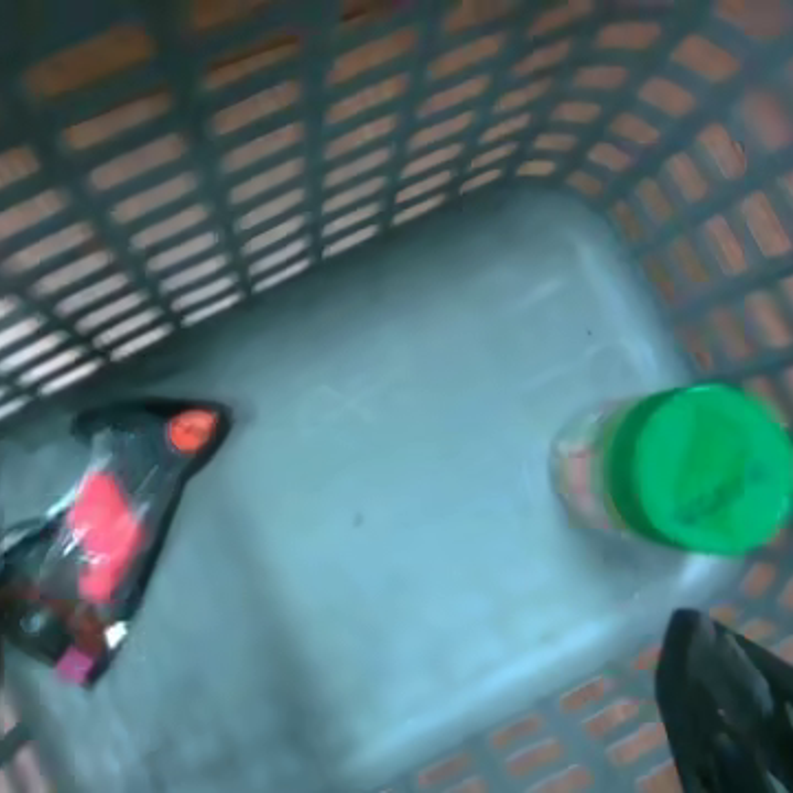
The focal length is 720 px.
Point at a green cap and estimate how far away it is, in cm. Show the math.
Location: (683, 461)
Endpoints: (700, 384), (700, 553)
Span in pixels = 553 - 384 = 169 px
Real span ≈ 6.4 cm
Depth = focal length × real span / span in pixels = 720 × 6.4 / 169 = 27.3 cm
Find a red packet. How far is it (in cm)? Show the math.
Location: (113, 529)
Endpoints: (22, 651), (148, 402)
Span in pixels = √((148 - 22)² + (651 - 402)²) = 279 px
Real span ≈ 12.5 cm
Depth = focal length × real span / span in pixels = 720 × 12.5 / 279 = 32.3 cm
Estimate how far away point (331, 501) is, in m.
0.347
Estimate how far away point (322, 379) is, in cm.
35.3
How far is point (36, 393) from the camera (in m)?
0.318
